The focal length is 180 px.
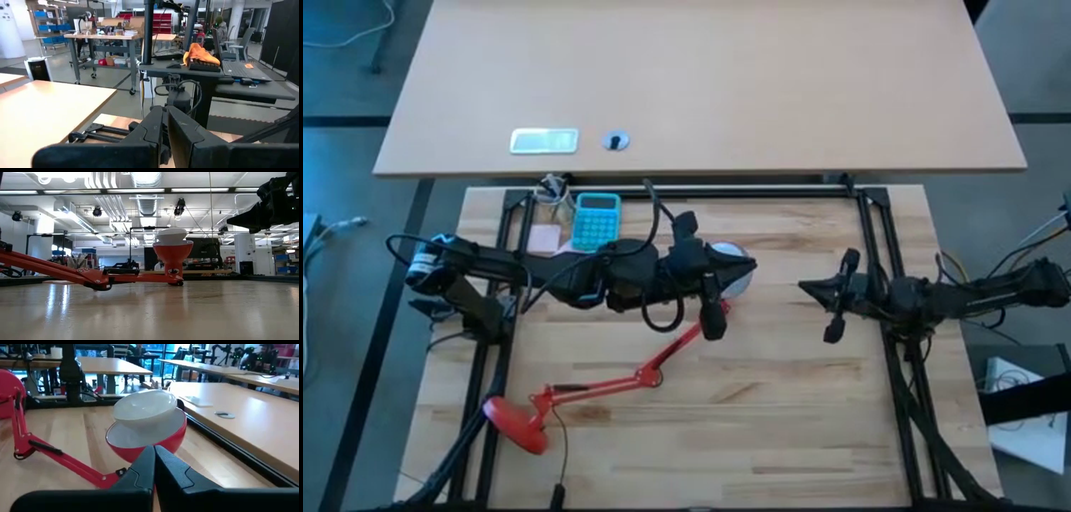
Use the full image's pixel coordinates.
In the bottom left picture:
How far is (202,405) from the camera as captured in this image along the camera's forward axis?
81.9 centimetres

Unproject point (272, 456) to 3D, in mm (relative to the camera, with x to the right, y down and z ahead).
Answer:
(301, 70, 449)

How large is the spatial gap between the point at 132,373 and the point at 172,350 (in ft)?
11.210

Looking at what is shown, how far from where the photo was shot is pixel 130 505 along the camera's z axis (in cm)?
3.4

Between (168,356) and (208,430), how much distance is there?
4756 mm

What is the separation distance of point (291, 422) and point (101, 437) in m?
0.724

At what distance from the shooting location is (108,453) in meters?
0.408

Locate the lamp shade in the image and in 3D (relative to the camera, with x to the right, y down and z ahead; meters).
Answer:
(148, 438), at (-0.002, 0.013, 0.234)

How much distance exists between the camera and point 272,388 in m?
1.218

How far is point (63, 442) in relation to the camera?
435mm

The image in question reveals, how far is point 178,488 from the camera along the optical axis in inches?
2.40

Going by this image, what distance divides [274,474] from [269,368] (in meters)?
2.873

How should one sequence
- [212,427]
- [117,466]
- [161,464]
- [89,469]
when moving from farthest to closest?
[212,427], [117,466], [89,469], [161,464]

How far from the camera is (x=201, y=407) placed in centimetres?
79.2

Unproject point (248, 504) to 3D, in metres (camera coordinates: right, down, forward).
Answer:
(0.020, 0.015, 0.036)

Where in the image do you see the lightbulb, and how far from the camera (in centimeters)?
(145, 407), 24.1 centimeters

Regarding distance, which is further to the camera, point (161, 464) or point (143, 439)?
point (143, 439)

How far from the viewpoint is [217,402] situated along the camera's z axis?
2.934 feet

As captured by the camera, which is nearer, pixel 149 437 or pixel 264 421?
pixel 149 437
